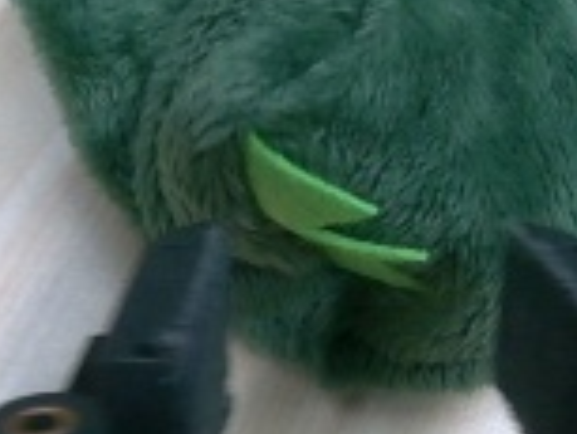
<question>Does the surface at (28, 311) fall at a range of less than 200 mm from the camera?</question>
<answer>yes</answer>
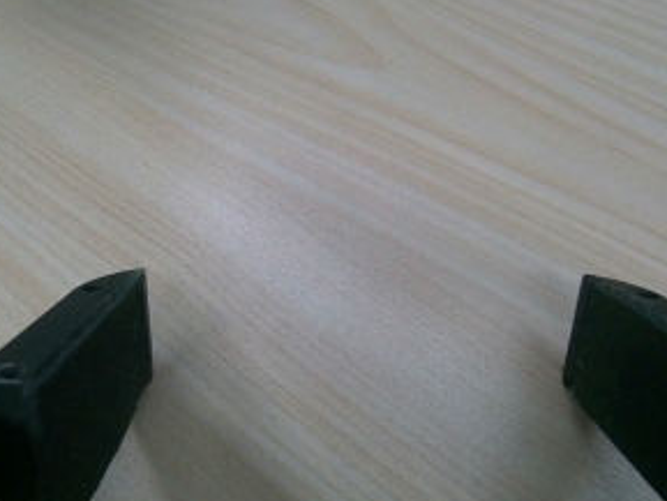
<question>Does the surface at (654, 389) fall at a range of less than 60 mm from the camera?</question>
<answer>no</answer>
